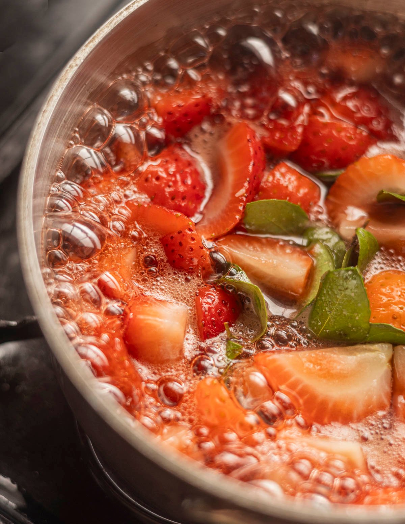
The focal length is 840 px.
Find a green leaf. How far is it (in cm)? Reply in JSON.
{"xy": [341, 307], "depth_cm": 21.7}
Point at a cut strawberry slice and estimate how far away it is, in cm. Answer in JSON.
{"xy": [332, 380], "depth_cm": 21.5}
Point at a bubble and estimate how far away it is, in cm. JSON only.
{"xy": [124, 100], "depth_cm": 24.1}
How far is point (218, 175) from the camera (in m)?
0.246
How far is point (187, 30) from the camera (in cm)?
24.6
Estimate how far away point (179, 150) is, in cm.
24.9
